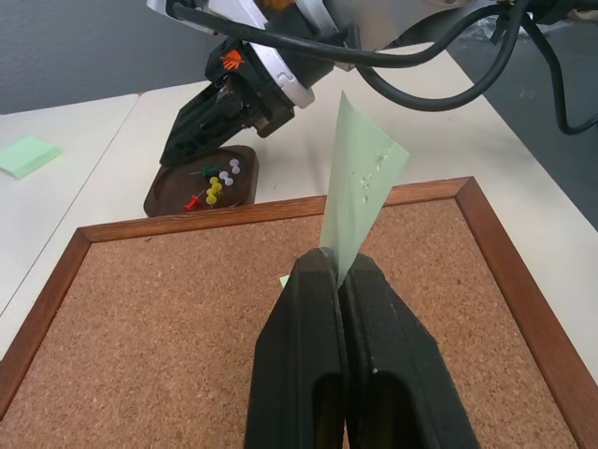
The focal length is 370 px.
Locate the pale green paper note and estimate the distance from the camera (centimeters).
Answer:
(363, 192), 7.9 centimeters

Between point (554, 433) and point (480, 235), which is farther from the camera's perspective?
point (480, 235)

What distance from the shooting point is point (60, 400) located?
18.5 cm

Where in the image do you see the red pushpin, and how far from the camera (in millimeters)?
[193, 200], 288 millimeters

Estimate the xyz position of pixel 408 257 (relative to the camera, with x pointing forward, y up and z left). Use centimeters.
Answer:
(21.7, -1.8, -6.5)

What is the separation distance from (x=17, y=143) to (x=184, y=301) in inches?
15.33

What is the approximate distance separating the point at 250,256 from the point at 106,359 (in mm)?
98

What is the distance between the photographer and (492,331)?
0.588ft

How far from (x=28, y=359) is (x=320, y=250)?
0.665 ft

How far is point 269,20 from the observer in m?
0.21

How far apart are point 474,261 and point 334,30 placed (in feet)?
0.51

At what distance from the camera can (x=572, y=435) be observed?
0.478ft

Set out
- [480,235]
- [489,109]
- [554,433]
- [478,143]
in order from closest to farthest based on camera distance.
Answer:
1. [554,433]
2. [480,235]
3. [478,143]
4. [489,109]

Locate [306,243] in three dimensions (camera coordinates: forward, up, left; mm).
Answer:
(236, -10, -5)

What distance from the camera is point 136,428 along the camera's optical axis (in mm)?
169

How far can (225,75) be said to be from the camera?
232 millimetres

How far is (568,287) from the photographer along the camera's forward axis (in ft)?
0.66

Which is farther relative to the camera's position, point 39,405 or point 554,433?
point 39,405

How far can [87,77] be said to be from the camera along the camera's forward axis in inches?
26.80
